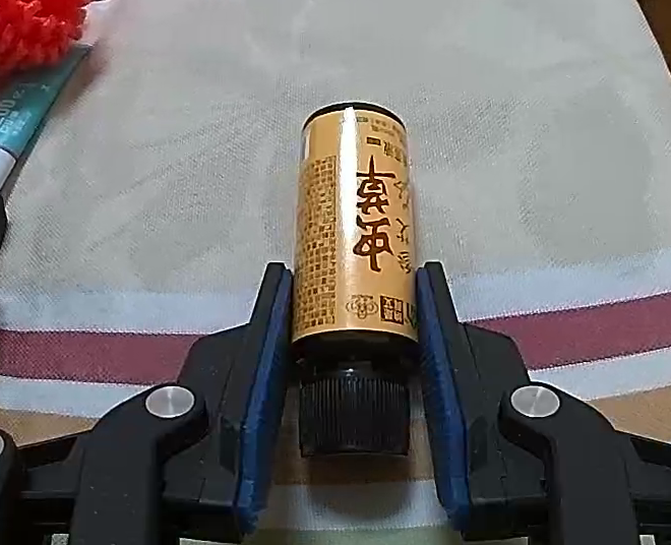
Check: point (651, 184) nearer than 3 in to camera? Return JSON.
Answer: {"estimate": false}
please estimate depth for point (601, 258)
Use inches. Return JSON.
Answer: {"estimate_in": 5.0}
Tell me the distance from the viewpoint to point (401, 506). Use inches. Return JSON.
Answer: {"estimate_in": 4.4}
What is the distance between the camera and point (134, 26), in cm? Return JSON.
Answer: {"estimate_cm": 18.0}
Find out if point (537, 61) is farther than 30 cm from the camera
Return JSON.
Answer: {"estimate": false}
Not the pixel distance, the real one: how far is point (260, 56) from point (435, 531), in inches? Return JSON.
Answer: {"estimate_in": 5.1}
